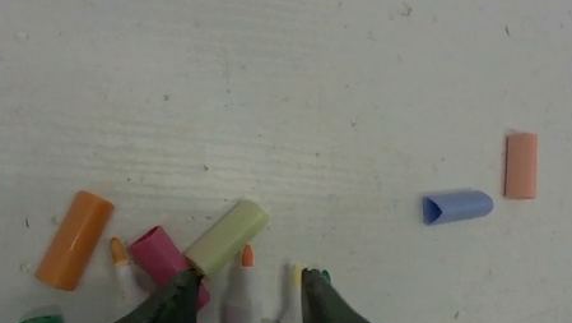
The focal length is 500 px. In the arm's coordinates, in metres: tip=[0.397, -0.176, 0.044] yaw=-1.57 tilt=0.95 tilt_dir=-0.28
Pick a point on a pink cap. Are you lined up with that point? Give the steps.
Pink cap: at (154, 252)
Where the gripper would land, going straight down: (226, 270)
Offset right in the picture ≈ -0.026 m
Offset up in the picture ≈ 0.007 m
Picture right, in the arm's axes = (cos(yaw), sin(yaw)) = (cos(-1.57), sin(-1.57)) = (0.001, -1.000)
Picture up, in the arm's axes = (-sin(yaw), cos(yaw)) = (1.000, 0.001)
Move = offset right × picture right + offset up × picture up = -0.026 × (0.001, -1.000) + 0.007 × (1.000, 0.001) = (0.007, 0.026) m
Target = tip + move = (0.397, -0.176) + (0.007, 0.026) = (0.404, -0.150) m
Distance to move = √(0.007² + 0.026²) = 0.027 m
Lined up (within 0.02 m)? 0.027 ≥ 0.02, so no
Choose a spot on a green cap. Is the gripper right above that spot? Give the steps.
Green cap: at (233, 231)
Where the gripper would land, going straight down: (226, 270)
Offset right in the picture ≈ 0.001 m
Offset up in the picture ≈ 0.014 m
Picture right, in the arm's axes = (cos(yaw), sin(yaw)) = (cos(-1.57), sin(-1.57)) = (0.001, -1.000)
Picture up, in the arm's axes = (-sin(yaw), cos(yaw)) = (1.000, 0.001)
Move = offset right × picture right + offset up × picture up = 0.001 × (0.001, -1.000) + 0.014 × (1.000, 0.001) = (0.014, -0.001) m
Target = tip + move = (0.397, -0.176) + (0.014, -0.001) = (0.411, -0.177) m
Distance to move = √(0.014² + (-0.001)²) = 0.014 m
Lined up (within 0.02 m)? 0.014 < 0.02, so yes
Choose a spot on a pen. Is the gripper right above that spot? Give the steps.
Pen: at (242, 308)
Where the gripper would land, going straight down: (226, 270)
Offset right in the picture ≈ 0.005 m
Offset up in the picture ≈ -0.013 m
Picture right, in the arm's axes = (cos(yaw), sin(yaw)) = (cos(-1.57), sin(-1.57)) = (0.001, -1.000)
Picture up, in the arm's axes = (-sin(yaw), cos(yaw)) = (1.000, 0.001)
Move = offset right × picture right + offset up × picture up = 0.005 × (0.001, -1.000) + (-0.013) × (1.000, 0.001) = (-0.013, -0.005) m
Target = tip + move = (0.397, -0.176) + (-0.013, -0.005) = (0.384, -0.181) m
Distance to move = √((-0.013)² + (-0.005)²) = 0.014 m
Lined up (within 0.02 m)? 0.014 < 0.02, so yes
